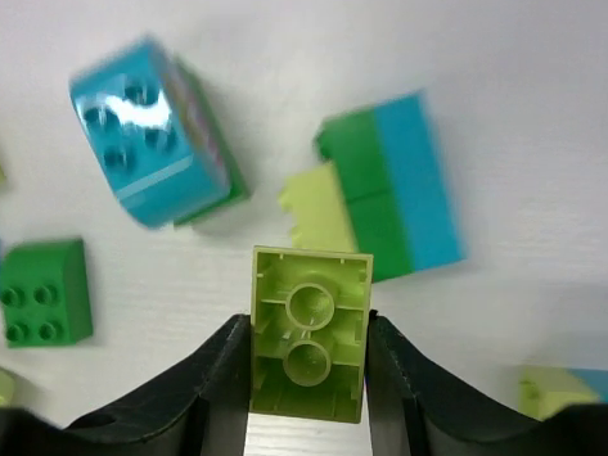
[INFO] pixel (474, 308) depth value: 0.215 metres
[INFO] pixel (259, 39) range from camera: 0.224 metres
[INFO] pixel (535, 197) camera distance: 0.210 metres
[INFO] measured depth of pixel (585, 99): 0.207 metres
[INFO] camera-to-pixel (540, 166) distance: 0.210 metres
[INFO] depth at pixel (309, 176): 0.193 metres
